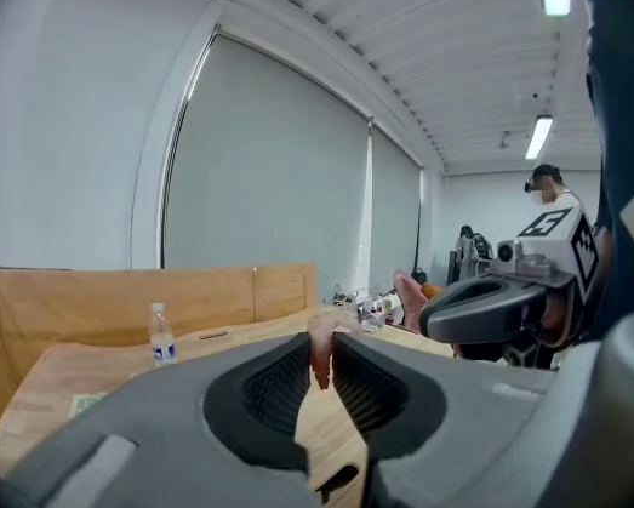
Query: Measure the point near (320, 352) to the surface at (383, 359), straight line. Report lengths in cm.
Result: approximately 4.6 centimetres
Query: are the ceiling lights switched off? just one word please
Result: no
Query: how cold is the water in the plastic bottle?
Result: can't tell from a photo
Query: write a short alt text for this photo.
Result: a gripper's view over a wooden table with a plastic bottle on it, in a white room with large blinds.
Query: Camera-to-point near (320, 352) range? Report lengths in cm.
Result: approximately 10.7 centimetres
